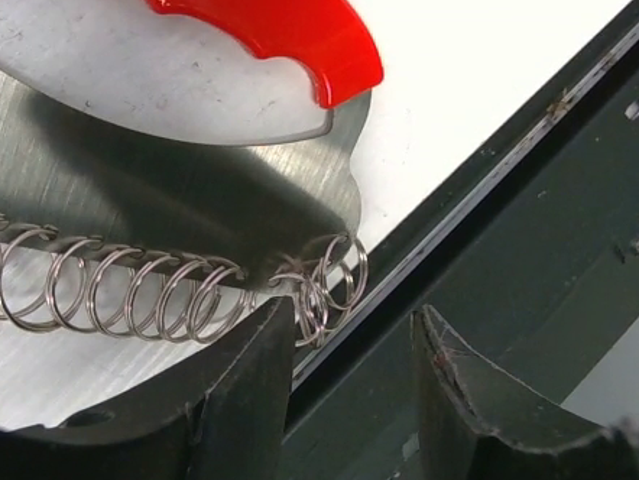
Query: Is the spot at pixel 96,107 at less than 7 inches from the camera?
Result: Yes.
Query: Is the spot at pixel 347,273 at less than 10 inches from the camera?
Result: Yes.
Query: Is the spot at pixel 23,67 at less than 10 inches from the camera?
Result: Yes.
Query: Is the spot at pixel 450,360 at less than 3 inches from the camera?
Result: No.
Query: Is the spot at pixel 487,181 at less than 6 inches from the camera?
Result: No.
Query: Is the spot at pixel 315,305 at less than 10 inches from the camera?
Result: Yes.
